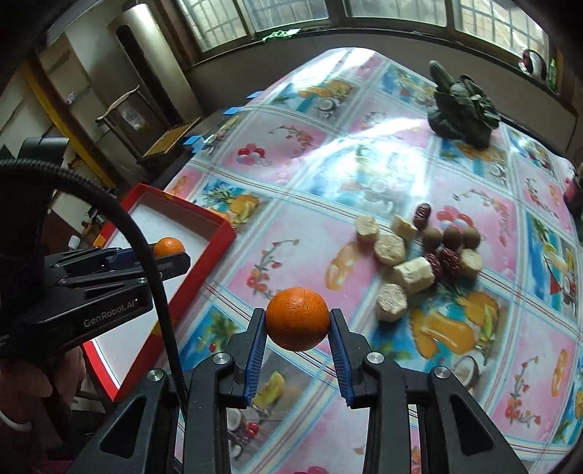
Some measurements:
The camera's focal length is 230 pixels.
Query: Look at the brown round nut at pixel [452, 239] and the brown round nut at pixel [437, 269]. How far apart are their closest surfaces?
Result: 18 mm
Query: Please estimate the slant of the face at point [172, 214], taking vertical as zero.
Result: 87 deg
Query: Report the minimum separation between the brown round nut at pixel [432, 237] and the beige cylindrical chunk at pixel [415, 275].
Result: 23 mm
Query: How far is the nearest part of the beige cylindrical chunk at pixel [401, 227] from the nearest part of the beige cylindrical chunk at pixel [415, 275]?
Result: 25 mm
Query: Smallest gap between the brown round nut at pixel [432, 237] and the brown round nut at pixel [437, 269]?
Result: 10 mm
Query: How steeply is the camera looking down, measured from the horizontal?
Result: 54 deg
